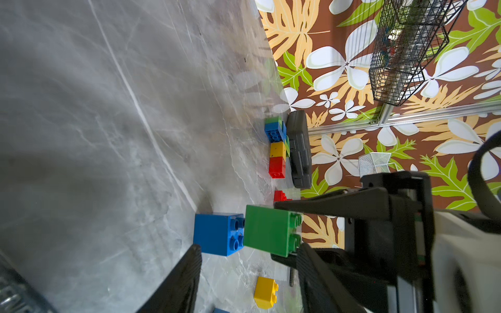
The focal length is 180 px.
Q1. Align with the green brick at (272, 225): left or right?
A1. right

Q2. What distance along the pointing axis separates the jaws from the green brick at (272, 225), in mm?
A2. 39

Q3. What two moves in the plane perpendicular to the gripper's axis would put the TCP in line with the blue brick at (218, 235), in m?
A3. 0.028 left, 0.045 down

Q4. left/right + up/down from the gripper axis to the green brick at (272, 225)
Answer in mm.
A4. 18 right, 22 down

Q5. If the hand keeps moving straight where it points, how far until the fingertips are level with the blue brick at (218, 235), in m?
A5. 0.049

